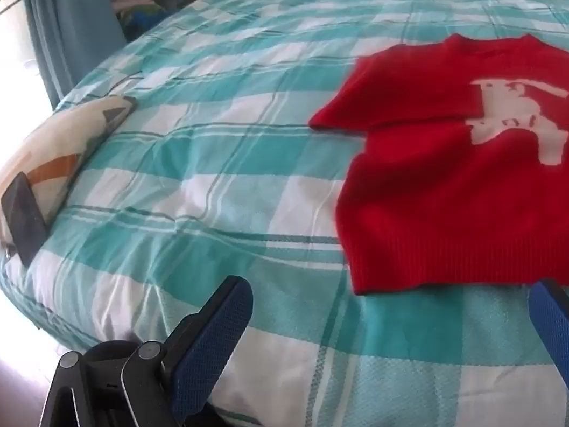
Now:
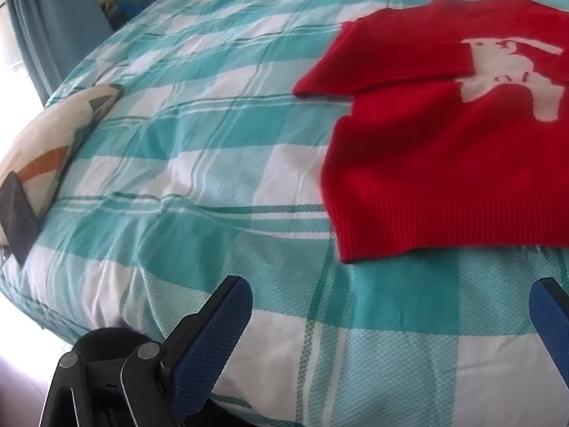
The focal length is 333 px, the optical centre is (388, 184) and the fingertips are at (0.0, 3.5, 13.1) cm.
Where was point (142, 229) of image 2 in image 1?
[157, 247]
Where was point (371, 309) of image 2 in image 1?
[380, 338]
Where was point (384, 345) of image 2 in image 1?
[392, 373]
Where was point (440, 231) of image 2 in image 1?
[447, 269]
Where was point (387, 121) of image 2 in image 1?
[401, 162]
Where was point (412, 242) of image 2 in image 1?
[421, 278]
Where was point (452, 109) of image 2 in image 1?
[462, 151]
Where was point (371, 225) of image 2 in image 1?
[383, 260]
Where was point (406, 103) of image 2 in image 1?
[419, 143]
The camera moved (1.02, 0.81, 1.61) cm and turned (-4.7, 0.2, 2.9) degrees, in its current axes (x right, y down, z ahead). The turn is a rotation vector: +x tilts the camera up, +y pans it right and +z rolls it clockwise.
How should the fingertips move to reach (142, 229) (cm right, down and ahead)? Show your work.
Same point in image 1: (157, 247)
Lens distortion: too large to triangulate
Depth by eye ≈ 24.0 cm
Right of the camera ≈ -22.4 cm
Down from the camera ≈ 4.1 cm
From the fingertips = (right, down, depth) - fingertips = (-22.4, 4.1, 24.0) - (0.0, 3.5, 13.1) = (-22.4, 0.6, 10.9) cm
Between the fingers? no
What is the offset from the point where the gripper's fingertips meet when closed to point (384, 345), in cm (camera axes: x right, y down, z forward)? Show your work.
Same point in image 1: (392, 373)
Lens distortion: too large to triangulate
Depth by eye ≈ 18.6 cm
Right of the camera ≈ -0.3 cm
Down from the camera ≈ 9.8 cm
From the fingertips = (right, down, depth) - fingertips = (-0.3, 9.8, 18.6) - (0.0, 3.5, 13.1) = (-0.3, 6.3, 5.5) cm
Between the fingers? no
